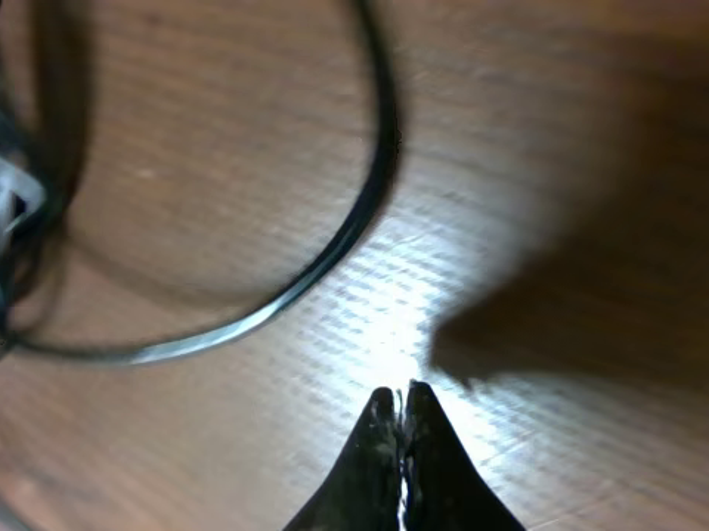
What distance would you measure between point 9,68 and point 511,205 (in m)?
0.141

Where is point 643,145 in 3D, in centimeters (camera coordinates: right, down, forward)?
(4.8, -2.0, 7.5)

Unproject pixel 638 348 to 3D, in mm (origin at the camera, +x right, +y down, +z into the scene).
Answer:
(53, 15, 85)

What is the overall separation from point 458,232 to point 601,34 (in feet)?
0.135

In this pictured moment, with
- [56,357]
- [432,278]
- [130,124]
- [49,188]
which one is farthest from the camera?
[56,357]

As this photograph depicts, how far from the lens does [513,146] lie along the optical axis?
85mm

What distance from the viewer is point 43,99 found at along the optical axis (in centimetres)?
13.5

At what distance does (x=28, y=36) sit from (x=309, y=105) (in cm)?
8.6

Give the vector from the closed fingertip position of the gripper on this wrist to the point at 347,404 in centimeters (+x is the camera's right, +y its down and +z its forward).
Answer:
(-0.8, 0.0, 2.4)

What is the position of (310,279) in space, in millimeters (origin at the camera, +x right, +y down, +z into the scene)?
(-10, 3, 113)

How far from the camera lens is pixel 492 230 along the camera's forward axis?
91mm

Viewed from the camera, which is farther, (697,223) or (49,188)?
(49,188)

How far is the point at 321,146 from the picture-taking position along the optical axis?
0.102 meters

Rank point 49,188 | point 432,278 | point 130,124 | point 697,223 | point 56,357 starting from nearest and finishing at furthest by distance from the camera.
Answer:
point 697,223 < point 432,278 < point 130,124 < point 49,188 < point 56,357

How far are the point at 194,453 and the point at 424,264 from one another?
101 mm

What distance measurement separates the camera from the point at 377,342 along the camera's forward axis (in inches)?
4.32

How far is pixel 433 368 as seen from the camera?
0.105 m

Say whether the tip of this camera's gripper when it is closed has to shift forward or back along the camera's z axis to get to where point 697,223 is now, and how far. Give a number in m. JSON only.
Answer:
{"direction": "back", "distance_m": 0.020}

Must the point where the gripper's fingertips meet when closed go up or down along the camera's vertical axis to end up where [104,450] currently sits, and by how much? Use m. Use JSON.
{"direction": "down", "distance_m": 0.031}

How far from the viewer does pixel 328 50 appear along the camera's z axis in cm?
9.5

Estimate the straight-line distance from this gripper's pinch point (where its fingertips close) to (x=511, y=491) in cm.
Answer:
3.5

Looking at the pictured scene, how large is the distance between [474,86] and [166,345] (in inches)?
4.35

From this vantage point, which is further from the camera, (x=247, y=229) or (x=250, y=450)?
(x=250, y=450)

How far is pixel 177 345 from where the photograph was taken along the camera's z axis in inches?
5.53

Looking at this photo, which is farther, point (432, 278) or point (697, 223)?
point (432, 278)

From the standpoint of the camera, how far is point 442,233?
95mm

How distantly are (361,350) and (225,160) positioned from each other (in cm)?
5.5
